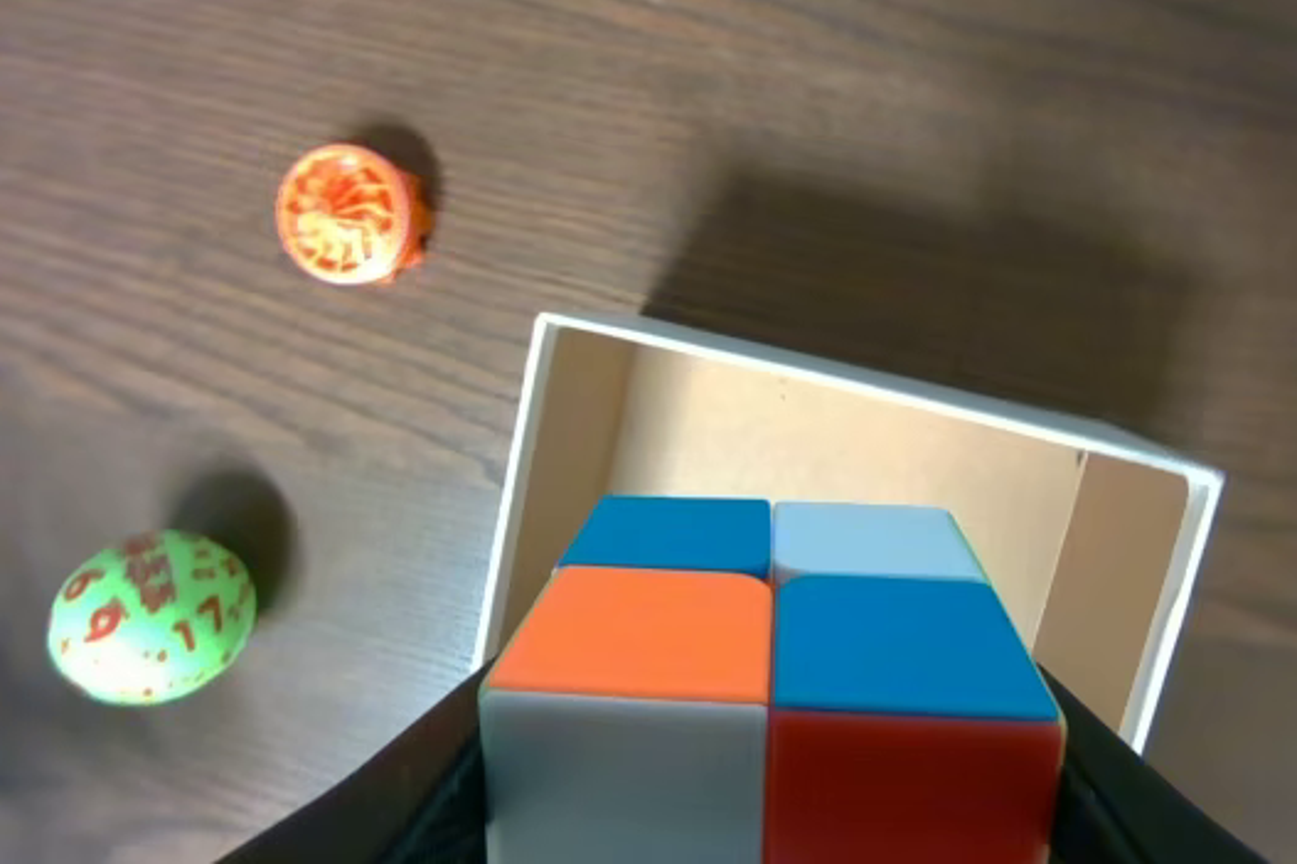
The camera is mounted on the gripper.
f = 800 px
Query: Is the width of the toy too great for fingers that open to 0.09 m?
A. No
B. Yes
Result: A. No
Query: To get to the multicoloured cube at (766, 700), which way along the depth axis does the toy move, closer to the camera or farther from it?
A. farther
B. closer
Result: B. closer
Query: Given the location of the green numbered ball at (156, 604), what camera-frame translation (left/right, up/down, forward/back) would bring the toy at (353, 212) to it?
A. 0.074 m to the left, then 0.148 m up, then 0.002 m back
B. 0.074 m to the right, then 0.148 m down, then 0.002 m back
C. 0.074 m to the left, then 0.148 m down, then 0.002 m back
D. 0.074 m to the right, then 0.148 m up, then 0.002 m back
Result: C. 0.074 m to the left, then 0.148 m down, then 0.002 m back
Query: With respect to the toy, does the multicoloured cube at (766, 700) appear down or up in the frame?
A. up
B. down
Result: B. down
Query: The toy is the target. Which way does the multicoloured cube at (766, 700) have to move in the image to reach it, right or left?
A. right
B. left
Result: B. left
